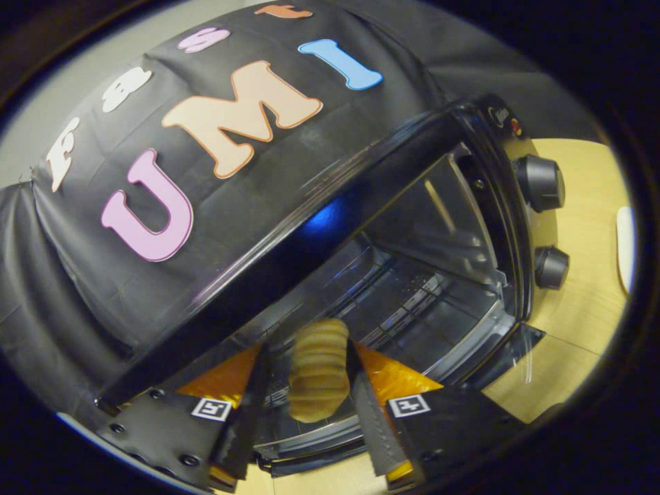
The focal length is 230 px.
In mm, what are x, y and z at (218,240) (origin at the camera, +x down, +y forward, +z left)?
(-23, 514, 278)

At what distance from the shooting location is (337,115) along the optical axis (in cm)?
50.0

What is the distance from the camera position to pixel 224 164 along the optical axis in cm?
46.6

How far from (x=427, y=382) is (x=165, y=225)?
24.60 inches

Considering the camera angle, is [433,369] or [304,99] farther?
[304,99]

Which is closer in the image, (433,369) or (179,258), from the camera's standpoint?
(433,369)

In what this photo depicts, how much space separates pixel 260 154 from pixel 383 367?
1.777 feet

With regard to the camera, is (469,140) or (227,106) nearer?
(469,140)

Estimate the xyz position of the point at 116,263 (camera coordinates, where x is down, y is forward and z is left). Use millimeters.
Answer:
(47, 452, 646)

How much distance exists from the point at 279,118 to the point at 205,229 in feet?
1.222

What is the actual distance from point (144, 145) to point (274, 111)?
1.223 feet

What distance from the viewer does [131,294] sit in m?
0.484

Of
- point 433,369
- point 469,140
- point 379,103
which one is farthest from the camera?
point 379,103

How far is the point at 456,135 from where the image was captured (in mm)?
70

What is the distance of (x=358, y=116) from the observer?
515 millimetres

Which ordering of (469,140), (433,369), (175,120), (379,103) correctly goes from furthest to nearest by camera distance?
(379,103) > (175,120) > (433,369) > (469,140)

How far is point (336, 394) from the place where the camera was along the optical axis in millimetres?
106

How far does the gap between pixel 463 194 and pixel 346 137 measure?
513 millimetres

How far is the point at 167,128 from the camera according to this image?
39.1 centimetres

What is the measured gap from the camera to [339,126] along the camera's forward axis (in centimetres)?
51.1

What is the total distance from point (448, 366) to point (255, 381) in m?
0.152

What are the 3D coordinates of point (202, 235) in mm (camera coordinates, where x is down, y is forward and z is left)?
(-38, 500, 318)

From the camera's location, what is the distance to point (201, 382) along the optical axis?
7.3 centimetres
